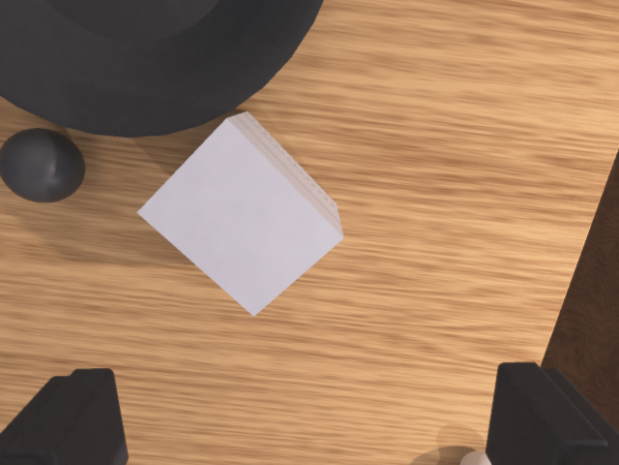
Estimate the straight-line distance from the gripper tips to the block.
A: 12.2 centimetres
B: 8.1 centimetres
B: 8.1 centimetres
Should the arm shift up or down, in the image from its camera, to be aimed at the ball?
A: down
B: up
B: up
Side of the ball with respect to the end effector: left or right?
A: left
B: right
A: left
side-to-side offset of the surface at (424, 3) from fingertips
A: right by 5.2 centimetres
B: left by 5.2 centimetres
A: right by 5.2 centimetres
how much do i slide the jaws over and up or down so they're lined up on the surface at (526, 121)
A: right by 10.4 centimetres, down by 6.1 centimetres
B: left by 10.4 centimetres, up by 6.1 centimetres
C: left by 10.4 centimetres, down by 6.1 centimetres
D: right by 10.4 centimetres, up by 6.1 centimetres
D: right by 10.4 centimetres, up by 6.1 centimetres
Guess how far the ball is from the lens.
A: 10.8 centimetres
B: 6.8 centimetres
C: 17.2 centimetres
D: 27.3 centimetres
C: 17.2 centimetres
Quick check: fingertips to the surface at (526, 121), along the approach axis, how far?
A: 12.0 centimetres
B: 7.5 centimetres
C: 19.3 centimetres
A: 12.0 centimetres
